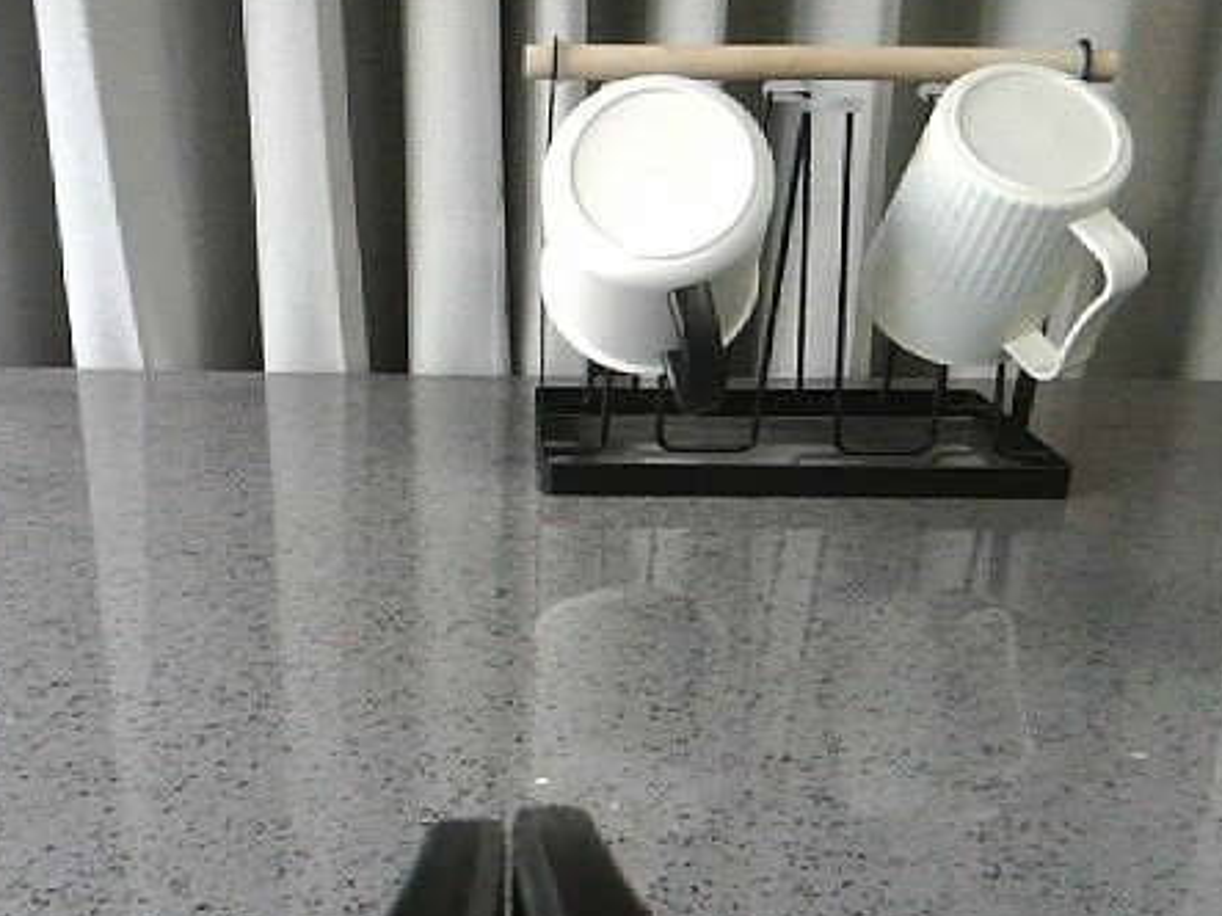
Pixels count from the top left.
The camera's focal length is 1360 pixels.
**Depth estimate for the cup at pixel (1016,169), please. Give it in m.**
0.504 m

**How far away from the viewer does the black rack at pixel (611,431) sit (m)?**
0.654 m

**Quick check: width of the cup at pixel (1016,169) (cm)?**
9.6 cm

